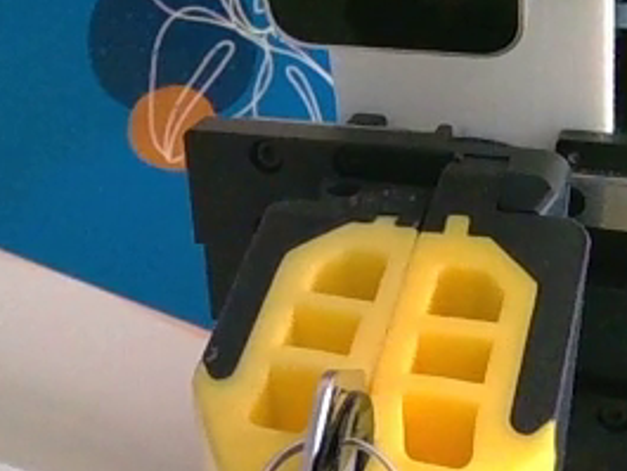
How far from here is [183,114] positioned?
64.5 centimetres

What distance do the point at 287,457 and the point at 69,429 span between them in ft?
2.129

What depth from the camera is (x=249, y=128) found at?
17.5 cm

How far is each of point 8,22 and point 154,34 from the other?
93 mm

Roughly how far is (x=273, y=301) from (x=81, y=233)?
1.811ft

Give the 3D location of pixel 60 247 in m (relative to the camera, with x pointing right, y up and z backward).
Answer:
(-0.182, -0.009, -0.673)

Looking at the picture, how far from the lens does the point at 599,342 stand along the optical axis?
0.171 meters

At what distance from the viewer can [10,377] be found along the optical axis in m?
0.707

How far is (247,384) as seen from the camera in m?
0.131

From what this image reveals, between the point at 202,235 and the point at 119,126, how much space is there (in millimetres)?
479

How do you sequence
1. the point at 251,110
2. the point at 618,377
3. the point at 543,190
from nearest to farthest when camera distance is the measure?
the point at 543,190 → the point at 618,377 → the point at 251,110

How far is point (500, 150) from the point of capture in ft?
0.537

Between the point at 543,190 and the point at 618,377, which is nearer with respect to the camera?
the point at 543,190

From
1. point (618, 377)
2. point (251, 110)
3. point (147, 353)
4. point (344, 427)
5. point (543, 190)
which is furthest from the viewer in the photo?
point (147, 353)

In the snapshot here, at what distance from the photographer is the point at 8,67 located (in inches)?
24.54

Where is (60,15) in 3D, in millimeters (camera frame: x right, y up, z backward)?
(-163, 140, -614)

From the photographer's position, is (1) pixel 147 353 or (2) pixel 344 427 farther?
(1) pixel 147 353

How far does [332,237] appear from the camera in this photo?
0.149 m

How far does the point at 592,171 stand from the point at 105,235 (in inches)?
21.38

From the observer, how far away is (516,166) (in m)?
0.156

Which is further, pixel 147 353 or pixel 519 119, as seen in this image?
pixel 147 353

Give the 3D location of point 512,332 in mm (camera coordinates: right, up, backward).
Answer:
(28, -14, -130)

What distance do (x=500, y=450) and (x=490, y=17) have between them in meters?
0.066
